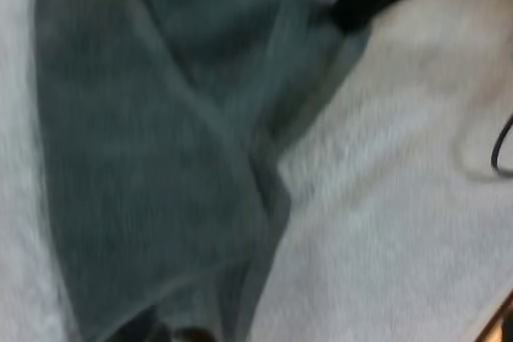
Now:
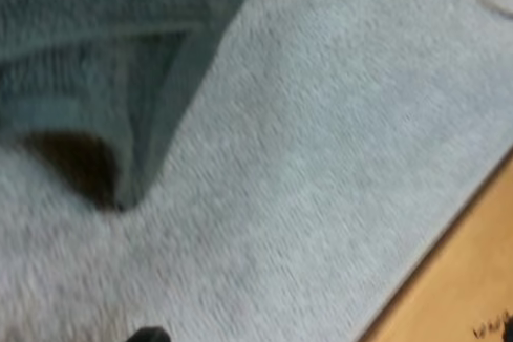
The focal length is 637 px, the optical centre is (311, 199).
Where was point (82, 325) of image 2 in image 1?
out of view
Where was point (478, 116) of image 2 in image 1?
[486, 256]
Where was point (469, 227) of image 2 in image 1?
[494, 339]
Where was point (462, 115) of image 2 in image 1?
[470, 258]
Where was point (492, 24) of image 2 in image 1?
[485, 188]
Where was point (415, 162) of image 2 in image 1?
[434, 299]
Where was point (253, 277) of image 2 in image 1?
out of view
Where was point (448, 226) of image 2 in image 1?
[473, 341]
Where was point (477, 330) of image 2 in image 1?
out of view
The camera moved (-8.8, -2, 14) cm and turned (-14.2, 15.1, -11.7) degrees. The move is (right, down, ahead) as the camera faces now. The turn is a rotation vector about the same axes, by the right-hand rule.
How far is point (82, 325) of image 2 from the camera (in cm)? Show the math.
Same point in image 1: out of view, so can't triangulate
Estimated depth ≈ 19.5 cm
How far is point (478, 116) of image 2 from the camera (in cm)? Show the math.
Same point in image 1: (486, 256)
Lens distortion: small
With the camera's turn undone = (486, 256) rotated by (14.2, -15.1, 11.7) degrees = (316, 115)
Parallax in x = 316 − 478 = -162 px
Pixels from centre = 316 − 311 = 5 px
Depth = (focal length × move right − pixels from centre × move ahead) ÷ parallax = (637 × (-8.8) − 5 × 14) ÷ (-162) = (-5605.6 − 70) ÷ (-162) = -5675.6 ÷ (-162) = 35.0 cm
